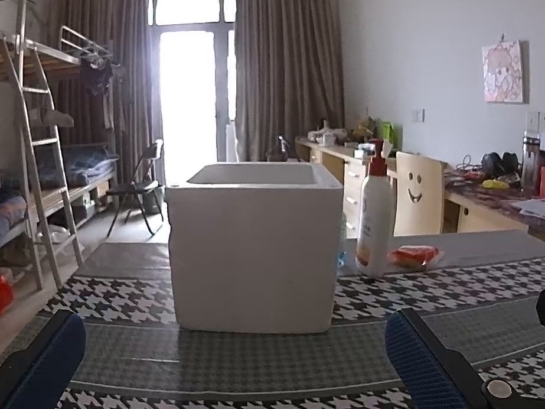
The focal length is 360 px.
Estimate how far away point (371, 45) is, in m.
2.86
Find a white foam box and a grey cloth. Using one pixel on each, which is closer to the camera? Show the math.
White foam box: pixel (255, 230), depth ≈ 34.5 cm
Grey cloth: pixel (289, 56), depth ≈ 369.6 cm
Comparison: 34.5 < 369.6
Closer to the camera: white foam box
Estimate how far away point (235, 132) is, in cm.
387.3
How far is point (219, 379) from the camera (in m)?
0.30
